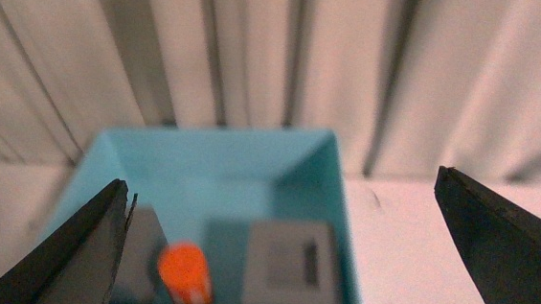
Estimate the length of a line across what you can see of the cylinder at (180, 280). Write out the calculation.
True size ≈ 4.4 cm
Endpoints: (164, 284), (209, 275)
Size in pixels = √((209 − 164)² + (284 − 275)²) = 46 px
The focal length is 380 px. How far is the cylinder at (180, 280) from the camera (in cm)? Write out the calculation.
Distance = focal length × true size ÷ size in pixels = 380 × 4.4 ÷ 46 = 36.3 cm
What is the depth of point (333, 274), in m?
0.34
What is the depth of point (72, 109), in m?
0.51
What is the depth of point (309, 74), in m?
0.41
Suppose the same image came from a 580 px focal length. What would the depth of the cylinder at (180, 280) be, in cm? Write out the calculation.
Distance = focal length × true size ÷ size in pixels = 580 × 4.4 ÷ 46 = 55.5 cm
